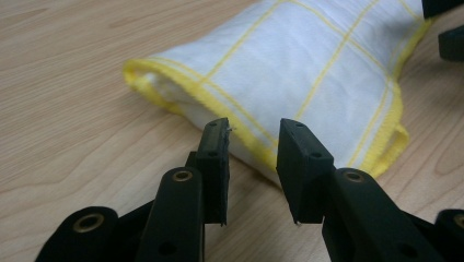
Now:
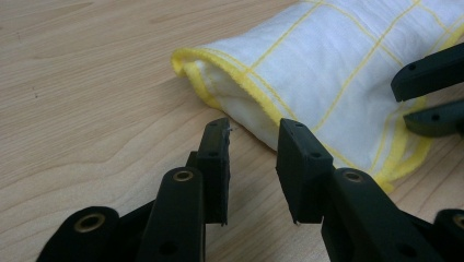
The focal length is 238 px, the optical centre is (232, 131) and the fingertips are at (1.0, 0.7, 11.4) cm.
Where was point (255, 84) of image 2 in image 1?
[212, 95]
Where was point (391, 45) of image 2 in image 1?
[360, 38]
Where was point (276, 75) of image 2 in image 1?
[235, 82]
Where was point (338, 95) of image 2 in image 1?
[309, 95]
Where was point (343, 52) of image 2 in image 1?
[310, 49]
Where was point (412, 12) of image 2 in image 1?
[380, 2]
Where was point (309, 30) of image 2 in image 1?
[270, 29]
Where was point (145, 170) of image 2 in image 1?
[102, 188]
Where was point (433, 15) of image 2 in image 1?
[403, 4]
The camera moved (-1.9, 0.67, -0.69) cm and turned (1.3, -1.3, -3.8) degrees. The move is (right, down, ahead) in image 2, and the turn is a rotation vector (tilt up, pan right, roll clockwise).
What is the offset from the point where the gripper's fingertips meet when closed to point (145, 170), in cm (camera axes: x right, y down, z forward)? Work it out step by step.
In image 1: (102, 188)
Lens distortion: small
Corrected for the turn = (102, 188) rotated by (-1.3, 1.3, 3.8) degrees = (105, 184)
Shift in x = 105 - 145 = -40 px
Pixels from centre = 105 - 232 = -127 px
Depth = (focal length * move right - pixels from centre * move ahead) / shift = (238 * (-1.9) - (-127) * (-0.69)) / (-40) = (-452.2 - 87.63) / (-40) = -539.83 / (-40) = 13.5 cm
Right of the camera = (x - centre x) * depth / focal length = (145 - 232) * 13.5 / 238 = -4.9 cm
Down from the camera = (y - centre y) * depth / focal length = (170 - 131) * 13.5 / 238 = 2.2 cm
From the fingertips = (right, down, depth) - fingertips = (-4.9, 2.2, 13.5) - (1.0, 0.7, 11.4) = (-5.9, 1.5, 2.1) cm
Is that point where the fingertips would close? no
